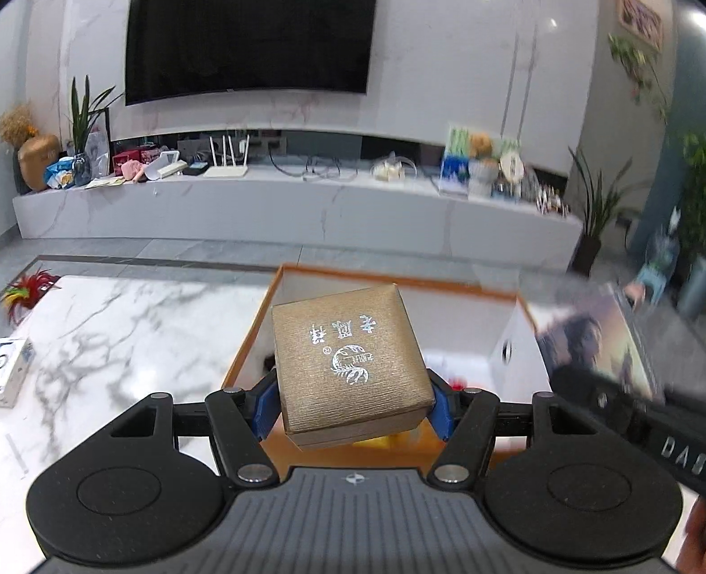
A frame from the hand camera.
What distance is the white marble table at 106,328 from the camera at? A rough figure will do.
It's 41 centimetres away.
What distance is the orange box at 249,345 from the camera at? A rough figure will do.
It's 28 centimetres away.
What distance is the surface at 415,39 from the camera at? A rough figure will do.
It's 119 centimetres away.
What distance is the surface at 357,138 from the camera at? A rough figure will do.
It's 153 centimetres away.
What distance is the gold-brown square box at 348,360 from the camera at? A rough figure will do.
It's 12 centimetres away.
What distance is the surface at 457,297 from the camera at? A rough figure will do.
It's 38 centimetres away.
